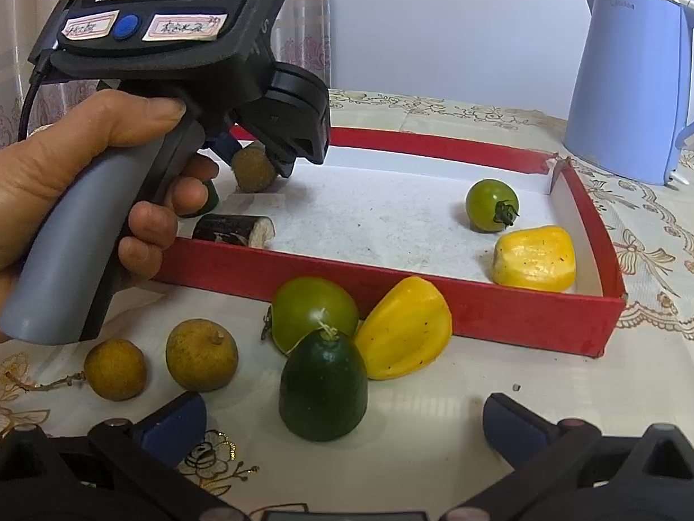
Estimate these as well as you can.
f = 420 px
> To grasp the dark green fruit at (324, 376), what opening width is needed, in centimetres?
approx. 2.8 cm
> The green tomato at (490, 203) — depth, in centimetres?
approx. 24.0 cm
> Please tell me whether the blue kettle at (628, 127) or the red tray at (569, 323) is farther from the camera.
the blue kettle
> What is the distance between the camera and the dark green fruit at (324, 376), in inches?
approx. 5.0 in
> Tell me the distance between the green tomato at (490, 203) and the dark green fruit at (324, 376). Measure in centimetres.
approx. 16.7 cm
